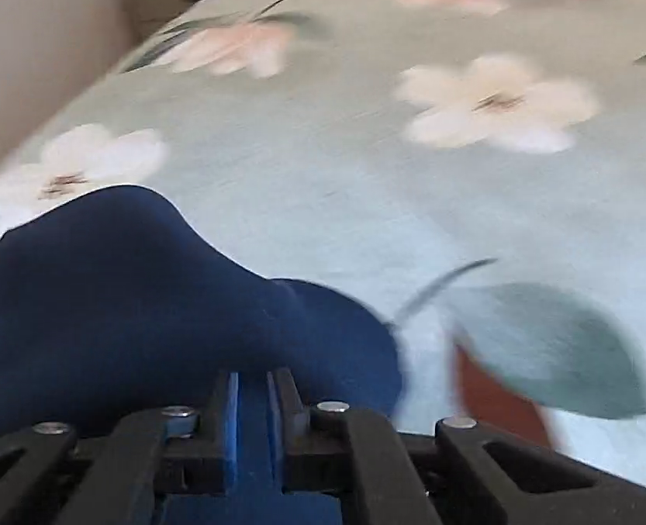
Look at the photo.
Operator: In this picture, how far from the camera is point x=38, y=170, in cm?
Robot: Roughly 53.5 cm from the viewpoint.
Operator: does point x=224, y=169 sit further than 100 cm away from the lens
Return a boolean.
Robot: False
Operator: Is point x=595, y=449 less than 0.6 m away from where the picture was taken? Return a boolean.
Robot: True
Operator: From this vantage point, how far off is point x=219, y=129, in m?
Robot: That's 0.541 m.
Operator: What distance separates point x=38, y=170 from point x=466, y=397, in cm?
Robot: They're about 46.8 cm apart.
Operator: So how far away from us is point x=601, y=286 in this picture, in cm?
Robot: I'd estimate 35.5 cm.
